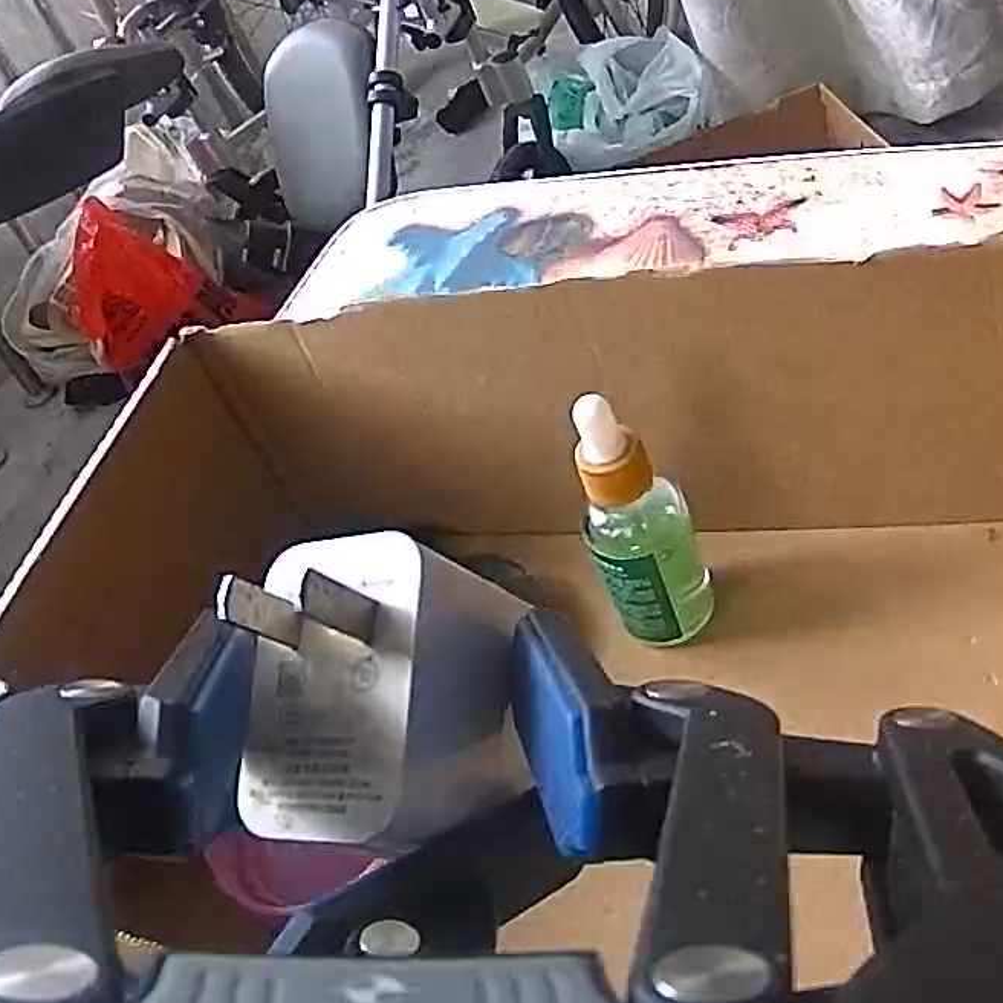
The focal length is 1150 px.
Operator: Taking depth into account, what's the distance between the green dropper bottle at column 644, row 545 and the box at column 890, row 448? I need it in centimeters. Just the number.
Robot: 8.6
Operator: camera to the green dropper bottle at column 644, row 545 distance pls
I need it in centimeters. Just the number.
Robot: 34.3
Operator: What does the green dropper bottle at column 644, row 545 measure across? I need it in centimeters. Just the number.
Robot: 3.3
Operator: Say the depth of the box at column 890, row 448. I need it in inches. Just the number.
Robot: 13.4
